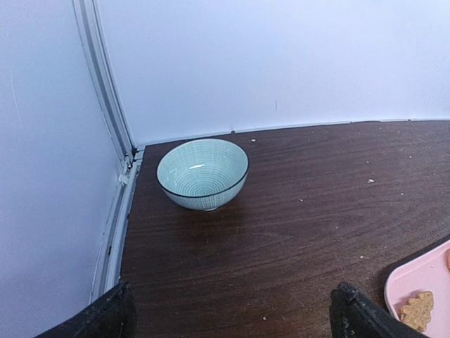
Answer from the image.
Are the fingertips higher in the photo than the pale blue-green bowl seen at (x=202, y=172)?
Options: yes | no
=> no
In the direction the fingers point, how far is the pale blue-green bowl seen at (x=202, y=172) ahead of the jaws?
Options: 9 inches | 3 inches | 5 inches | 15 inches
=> 9 inches
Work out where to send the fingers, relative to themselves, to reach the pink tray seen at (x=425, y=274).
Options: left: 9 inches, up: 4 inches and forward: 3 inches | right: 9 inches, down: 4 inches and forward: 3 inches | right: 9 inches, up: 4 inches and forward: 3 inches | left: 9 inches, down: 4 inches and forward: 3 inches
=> right: 9 inches, down: 4 inches and forward: 3 inches
